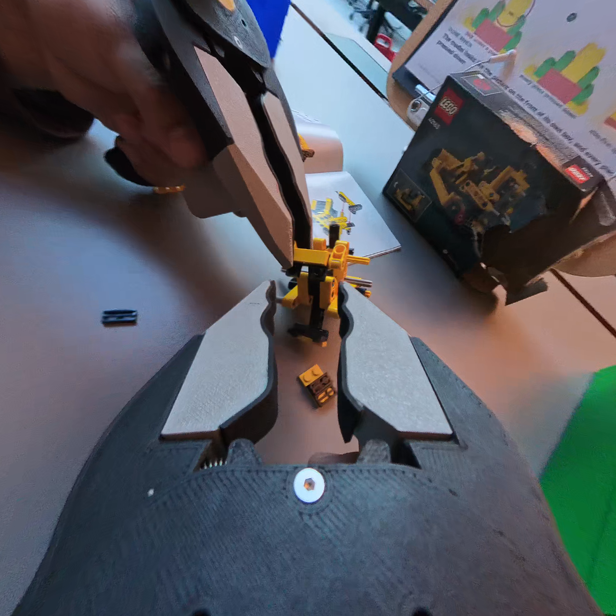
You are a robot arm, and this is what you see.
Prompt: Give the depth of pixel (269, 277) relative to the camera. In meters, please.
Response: 0.206

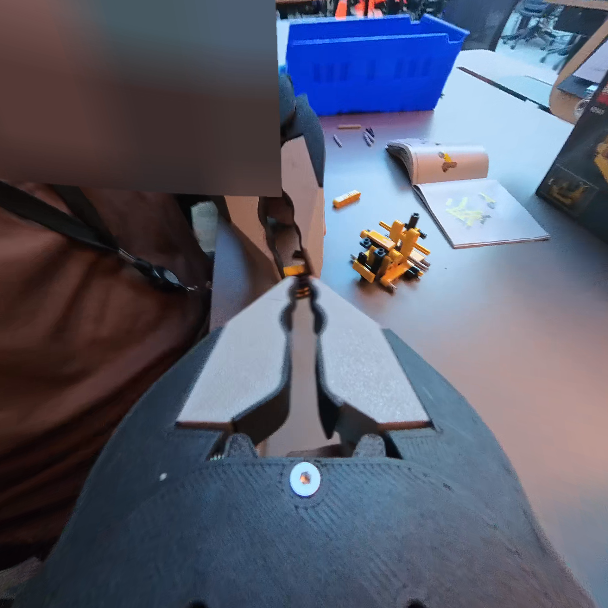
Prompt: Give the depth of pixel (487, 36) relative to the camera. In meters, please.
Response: 1.127

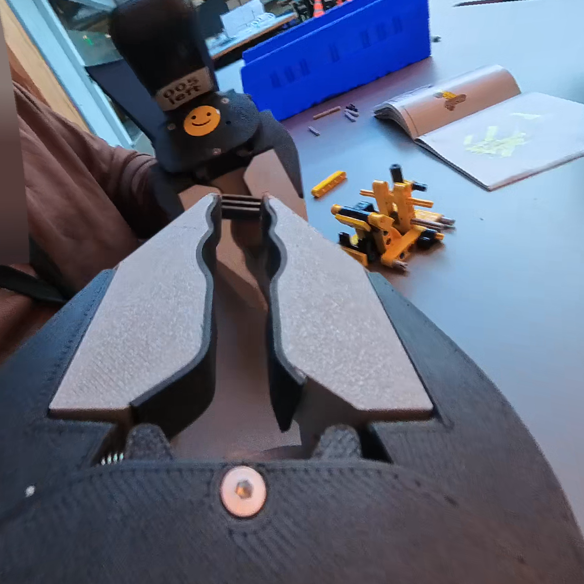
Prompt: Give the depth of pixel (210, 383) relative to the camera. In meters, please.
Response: 0.078

